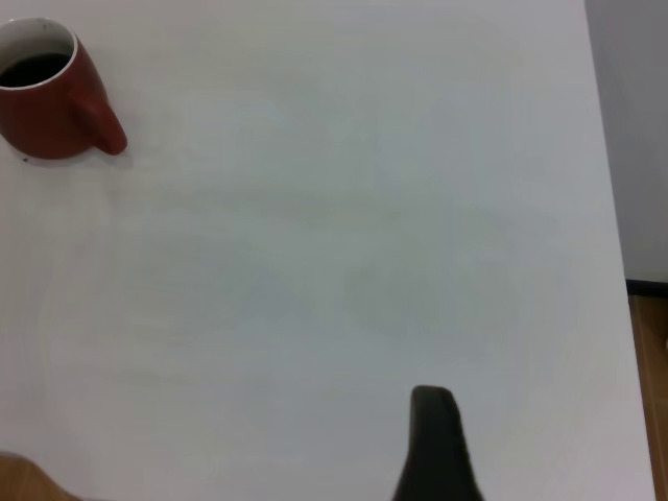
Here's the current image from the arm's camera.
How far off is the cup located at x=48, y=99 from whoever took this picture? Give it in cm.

50.5 centimeters

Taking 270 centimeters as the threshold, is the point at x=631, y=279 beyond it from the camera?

nope

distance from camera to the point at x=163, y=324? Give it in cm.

50.2 centimeters

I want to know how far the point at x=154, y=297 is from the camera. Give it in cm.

51.1 centimeters

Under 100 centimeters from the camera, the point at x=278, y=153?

yep

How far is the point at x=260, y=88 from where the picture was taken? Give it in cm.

61.7 centimeters

